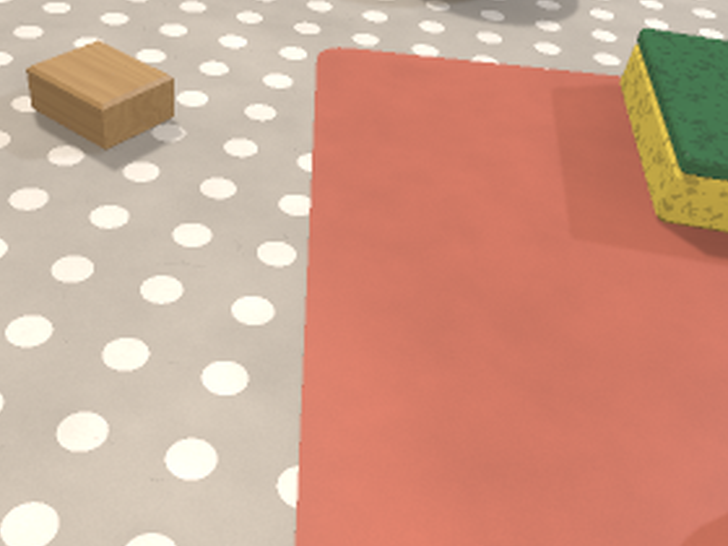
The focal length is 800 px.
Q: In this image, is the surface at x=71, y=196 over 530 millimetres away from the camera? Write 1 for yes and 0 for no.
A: 0
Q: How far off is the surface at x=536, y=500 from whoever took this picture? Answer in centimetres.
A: That's 19.8 centimetres.
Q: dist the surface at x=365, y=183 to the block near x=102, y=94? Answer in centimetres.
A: 9.9 centimetres or so.
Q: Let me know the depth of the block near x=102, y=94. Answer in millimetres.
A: Looks like 283 millimetres.
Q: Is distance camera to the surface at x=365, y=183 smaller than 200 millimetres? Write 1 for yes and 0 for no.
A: 0
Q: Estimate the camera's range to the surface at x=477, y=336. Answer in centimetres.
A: 24.1 centimetres, roughly.
